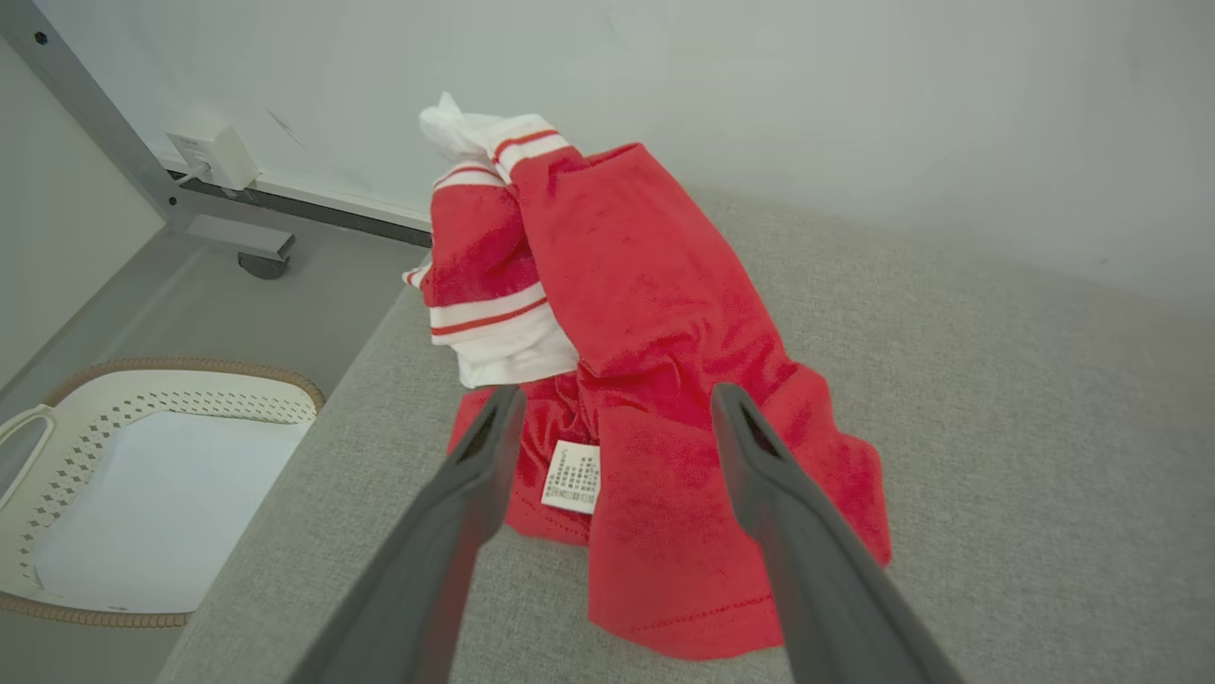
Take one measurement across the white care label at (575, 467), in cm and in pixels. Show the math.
Actual size ≈ 2.2 cm
Edge pixels: (567, 509), (581, 444)
Size in the image = √((581 - 567)² + (509 - 444)²) = 66 px
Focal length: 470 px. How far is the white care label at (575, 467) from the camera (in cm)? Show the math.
Depth = focal length × actual size / size in the image = 470 × 2.2 / 66 = 15.7 cm
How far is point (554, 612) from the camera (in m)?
0.159
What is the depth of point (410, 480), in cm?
19.0
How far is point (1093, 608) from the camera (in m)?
0.155
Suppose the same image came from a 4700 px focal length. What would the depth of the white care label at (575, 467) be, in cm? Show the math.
Depth = focal length × actual size / size in the image = 4700 × 2.2 / 66 = 156.7 cm
